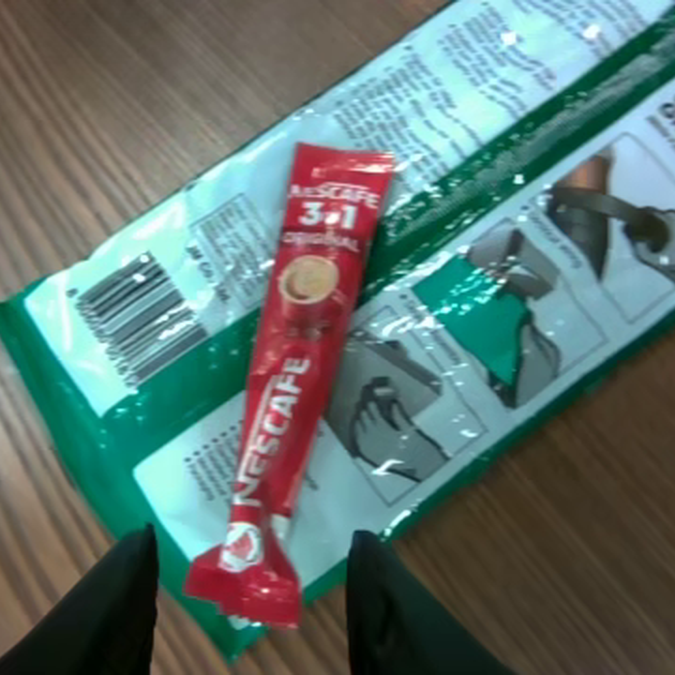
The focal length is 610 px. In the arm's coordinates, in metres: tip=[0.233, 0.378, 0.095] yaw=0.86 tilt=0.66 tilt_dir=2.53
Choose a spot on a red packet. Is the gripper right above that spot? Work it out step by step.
Red packet: pixel (242, 578)
Where the gripper would land: (271, 524)
Error right in the picture ≈ -0.008 m
Error up in the picture ≈ -0.014 m
Picture right, in the arm's axes = (cos(yaw), sin(yaw)) = (cos(0.86), sin(0.86)) = (0.652, 0.758)
Picture up, in the arm's axes = (-sin(yaw), cos(yaw)) = (-0.758, 0.652)
Move = error right · picture right + error up · picture up = -0.008 · (0.652, 0.758) + (-0.014) · (-0.758, 0.652) = (0.005, -0.015) m
Target = tip + move = (0.233, 0.378) + (0.005, -0.015) = (0.238, 0.363) m
Distance to move = √(0.005² + (-0.015)²) = 0.016 m
Lined up (within 0.02 m)? 0.016 < 0.02, so yes
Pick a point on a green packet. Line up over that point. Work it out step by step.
Green packet: pixel (617, 134)
Where the gripper would land: (271, 524)
Error right in the picture ≈ 0.111 m
Error up in the picture ≈ 0.121 m
Picture right, in the arm's axes = (cos(yaw), sin(yaw)) = (cos(0.86), sin(0.86)) = (0.652, 0.758)
Picture up, in the arm's axes = (-sin(yaw), cos(yaw)) = (-0.758, 0.652)
Move = error right · picture right + error up · picture up = 0.111 · (0.652, 0.758) + 0.121 · (-0.758, 0.652) = (-0.019, 0.163) m
Target = tip + move = (0.233, 0.378) + (-0.019, 0.163) = (0.214, 0.541) m
Distance to move = √((-0.019)² + 0.163²) = 0.164 m
Lined up already (within 0.02 m)? 0.164 ≥ 0.02, so no
